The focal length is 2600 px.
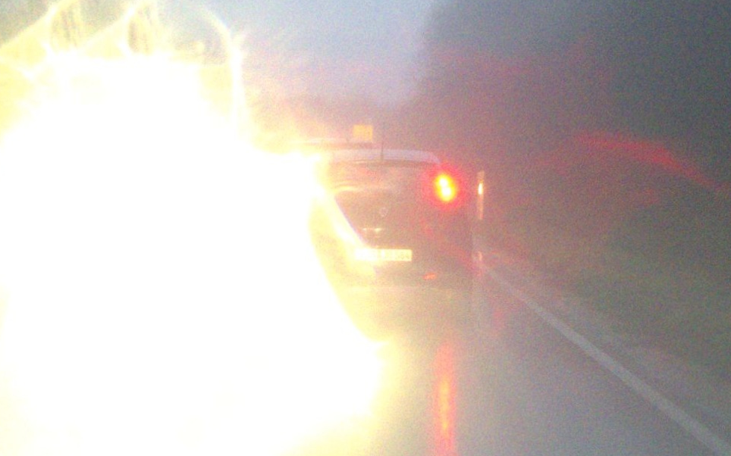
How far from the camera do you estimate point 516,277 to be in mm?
22615

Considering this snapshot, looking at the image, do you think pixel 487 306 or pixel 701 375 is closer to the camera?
pixel 701 375

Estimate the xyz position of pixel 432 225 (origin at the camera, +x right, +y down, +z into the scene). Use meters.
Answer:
(0.59, -0.02, 22.79)

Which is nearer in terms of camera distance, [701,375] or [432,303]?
[701,375]

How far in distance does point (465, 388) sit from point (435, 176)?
1879 mm

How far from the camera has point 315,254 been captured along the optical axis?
73.9 feet

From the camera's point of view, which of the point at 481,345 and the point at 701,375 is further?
the point at 481,345

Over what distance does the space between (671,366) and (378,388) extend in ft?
15.7

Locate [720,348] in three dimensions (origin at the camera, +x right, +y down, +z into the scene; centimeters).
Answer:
(257, 87, 1888)

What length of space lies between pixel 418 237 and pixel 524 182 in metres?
25.1

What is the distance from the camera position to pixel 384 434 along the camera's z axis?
22.7 meters

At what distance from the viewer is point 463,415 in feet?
74.6

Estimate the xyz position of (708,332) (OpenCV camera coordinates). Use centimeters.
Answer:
(281, 85, 2135)

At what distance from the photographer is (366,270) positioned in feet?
74.8

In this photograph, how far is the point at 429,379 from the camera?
2274cm

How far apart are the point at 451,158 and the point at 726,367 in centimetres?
559

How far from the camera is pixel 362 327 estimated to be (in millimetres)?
22787

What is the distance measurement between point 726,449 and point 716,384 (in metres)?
3.77

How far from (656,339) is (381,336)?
286cm

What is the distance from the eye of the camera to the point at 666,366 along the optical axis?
18.5m

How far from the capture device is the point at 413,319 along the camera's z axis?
74.7 feet
